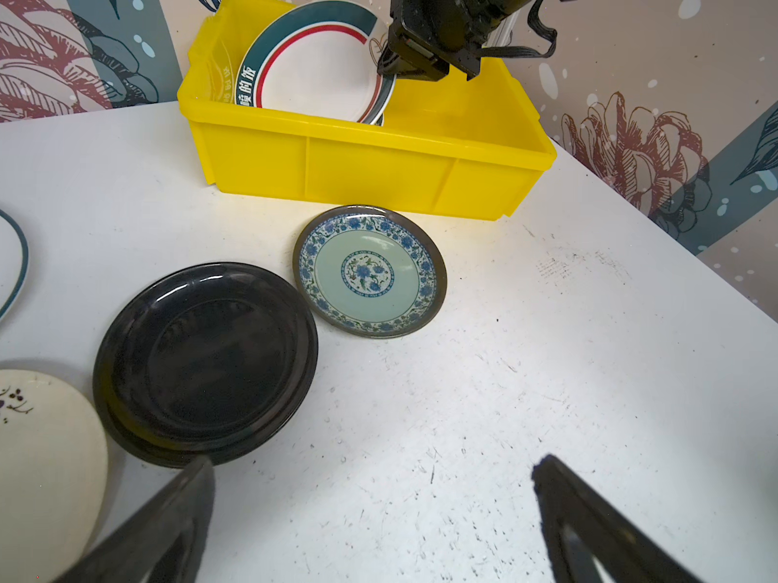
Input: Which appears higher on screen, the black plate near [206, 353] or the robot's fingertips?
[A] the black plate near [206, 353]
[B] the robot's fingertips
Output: A
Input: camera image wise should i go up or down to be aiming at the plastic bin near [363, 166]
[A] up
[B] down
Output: A
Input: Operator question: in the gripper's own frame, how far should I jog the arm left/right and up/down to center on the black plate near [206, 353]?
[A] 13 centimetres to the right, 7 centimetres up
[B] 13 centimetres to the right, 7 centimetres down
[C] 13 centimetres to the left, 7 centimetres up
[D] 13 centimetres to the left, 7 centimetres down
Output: D
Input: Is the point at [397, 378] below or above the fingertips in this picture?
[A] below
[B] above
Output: B
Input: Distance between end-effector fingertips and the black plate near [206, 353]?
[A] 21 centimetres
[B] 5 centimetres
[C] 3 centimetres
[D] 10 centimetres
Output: A
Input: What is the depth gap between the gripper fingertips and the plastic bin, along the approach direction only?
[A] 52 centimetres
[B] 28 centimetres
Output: B
